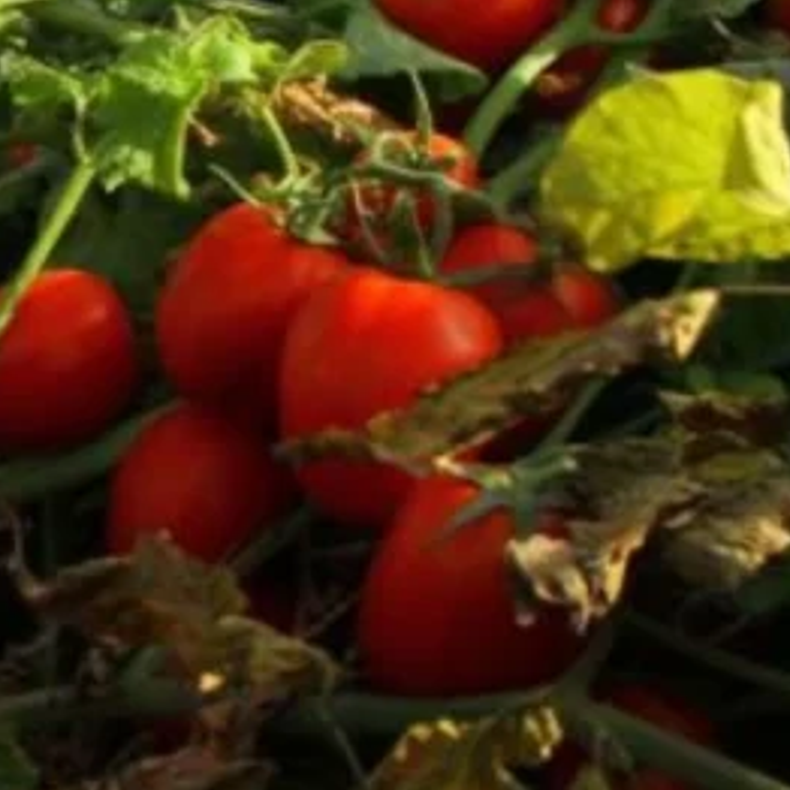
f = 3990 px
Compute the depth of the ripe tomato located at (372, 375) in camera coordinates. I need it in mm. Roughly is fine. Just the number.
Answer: 1100
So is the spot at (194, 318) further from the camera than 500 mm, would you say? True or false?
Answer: true
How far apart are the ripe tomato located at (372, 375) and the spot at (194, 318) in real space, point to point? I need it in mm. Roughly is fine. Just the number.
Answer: 78
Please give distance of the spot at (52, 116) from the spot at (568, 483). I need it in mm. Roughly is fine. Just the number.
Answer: 302
